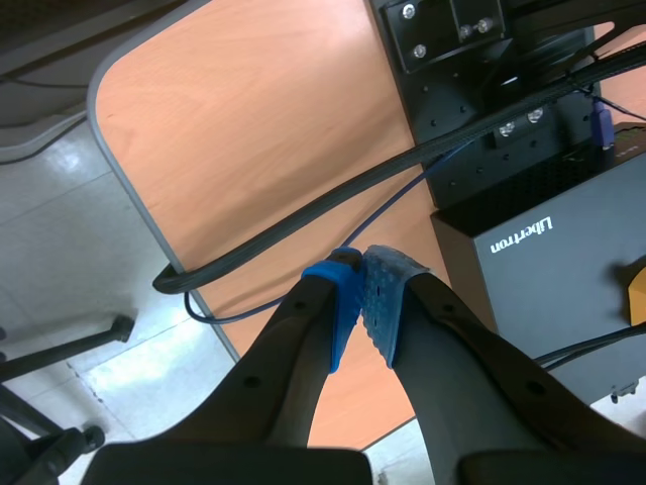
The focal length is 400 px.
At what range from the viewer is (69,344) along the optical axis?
1034 mm

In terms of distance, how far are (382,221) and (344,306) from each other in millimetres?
274

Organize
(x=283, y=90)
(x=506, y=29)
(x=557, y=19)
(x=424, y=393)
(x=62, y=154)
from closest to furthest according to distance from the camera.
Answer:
(x=424, y=393), (x=557, y=19), (x=506, y=29), (x=283, y=90), (x=62, y=154)

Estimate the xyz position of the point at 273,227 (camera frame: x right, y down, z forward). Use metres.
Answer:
(-0.045, -0.019, 0.334)

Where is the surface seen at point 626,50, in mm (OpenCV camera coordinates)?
(183, -122, 239)

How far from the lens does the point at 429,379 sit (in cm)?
9.3

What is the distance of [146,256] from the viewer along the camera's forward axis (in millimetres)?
1115

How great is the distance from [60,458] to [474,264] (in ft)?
2.86

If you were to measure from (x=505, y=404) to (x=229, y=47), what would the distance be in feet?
1.04

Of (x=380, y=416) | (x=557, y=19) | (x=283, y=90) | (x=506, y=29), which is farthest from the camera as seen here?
(x=380, y=416)

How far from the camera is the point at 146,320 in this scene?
1.18 meters

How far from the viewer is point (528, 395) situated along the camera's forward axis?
0.213ft

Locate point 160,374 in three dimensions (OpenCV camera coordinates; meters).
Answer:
(-0.522, 0.393, 1.247)

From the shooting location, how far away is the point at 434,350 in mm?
89

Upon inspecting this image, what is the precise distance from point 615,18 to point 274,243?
0.26 m

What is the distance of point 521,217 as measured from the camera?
1.057 ft

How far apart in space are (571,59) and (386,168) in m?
0.14

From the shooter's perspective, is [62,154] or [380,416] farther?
[62,154]

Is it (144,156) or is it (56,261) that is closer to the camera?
(144,156)

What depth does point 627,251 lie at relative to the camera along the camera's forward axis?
358 mm

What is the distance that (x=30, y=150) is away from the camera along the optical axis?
963mm

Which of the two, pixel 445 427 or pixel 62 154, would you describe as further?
pixel 62 154

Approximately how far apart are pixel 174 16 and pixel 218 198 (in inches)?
5.45
